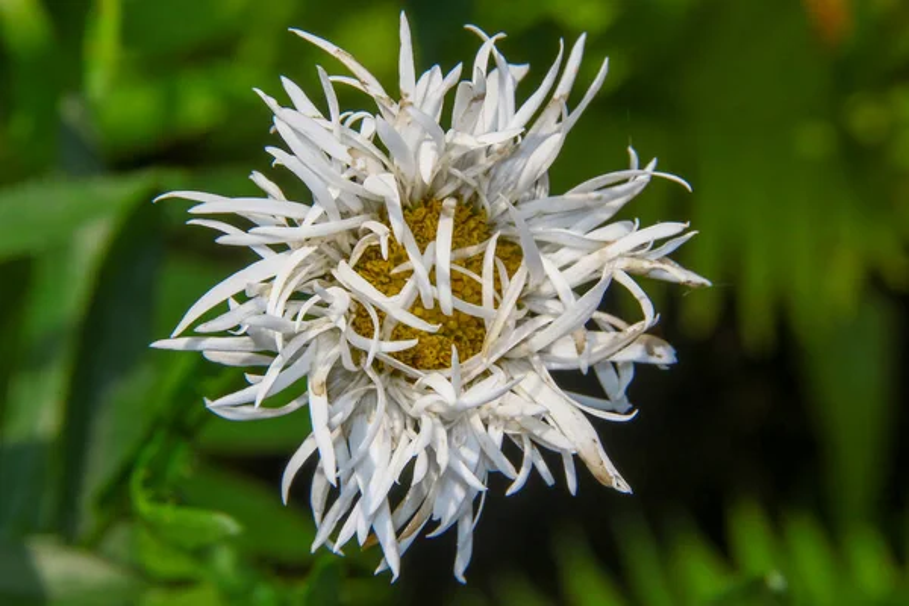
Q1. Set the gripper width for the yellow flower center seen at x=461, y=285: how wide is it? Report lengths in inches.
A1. roughly 1.1 in

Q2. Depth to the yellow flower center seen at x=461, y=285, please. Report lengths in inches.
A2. roughly 10.9 in

